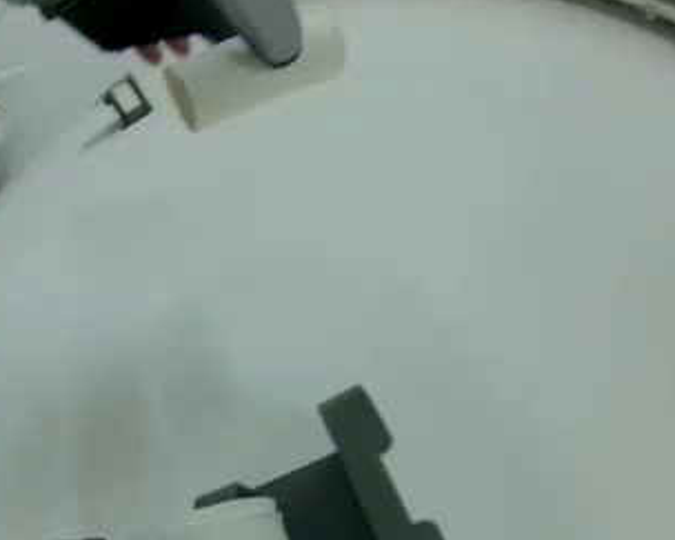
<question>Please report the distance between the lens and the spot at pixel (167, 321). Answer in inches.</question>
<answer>About 12.3 inches</answer>
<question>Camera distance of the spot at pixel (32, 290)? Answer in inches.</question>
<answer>About 16.0 inches</answer>
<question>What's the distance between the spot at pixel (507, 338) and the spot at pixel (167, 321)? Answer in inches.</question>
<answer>About 12.1 inches</answer>
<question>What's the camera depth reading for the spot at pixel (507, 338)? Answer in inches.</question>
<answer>About 10.2 inches</answer>
